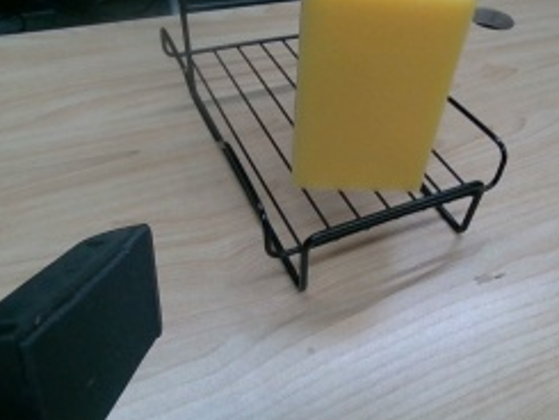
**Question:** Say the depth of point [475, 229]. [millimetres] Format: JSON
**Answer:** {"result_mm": 294}

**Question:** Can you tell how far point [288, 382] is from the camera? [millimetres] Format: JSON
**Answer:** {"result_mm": 228}

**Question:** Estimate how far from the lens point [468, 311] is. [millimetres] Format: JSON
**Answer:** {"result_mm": 253}

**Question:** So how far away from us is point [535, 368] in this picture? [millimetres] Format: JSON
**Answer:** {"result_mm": 231}

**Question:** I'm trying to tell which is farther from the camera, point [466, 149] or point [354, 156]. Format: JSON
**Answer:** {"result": "point [466, 149]"}

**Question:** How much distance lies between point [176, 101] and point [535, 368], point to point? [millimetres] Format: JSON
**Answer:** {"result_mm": 292}

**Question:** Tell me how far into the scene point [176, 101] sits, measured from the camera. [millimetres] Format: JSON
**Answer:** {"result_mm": 373}

